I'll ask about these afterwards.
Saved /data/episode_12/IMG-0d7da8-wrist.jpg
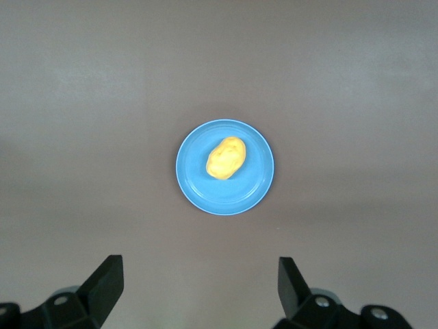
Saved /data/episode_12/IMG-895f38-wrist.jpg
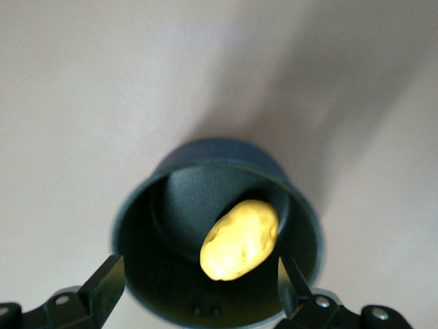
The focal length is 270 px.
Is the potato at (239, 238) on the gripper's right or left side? right
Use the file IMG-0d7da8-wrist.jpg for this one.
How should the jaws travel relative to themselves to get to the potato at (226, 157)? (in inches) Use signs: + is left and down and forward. -1.0, -1.4, 13.9
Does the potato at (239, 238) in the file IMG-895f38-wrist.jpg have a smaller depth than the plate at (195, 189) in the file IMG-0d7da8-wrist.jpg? Yes
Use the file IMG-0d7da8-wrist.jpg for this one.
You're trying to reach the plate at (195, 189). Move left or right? left
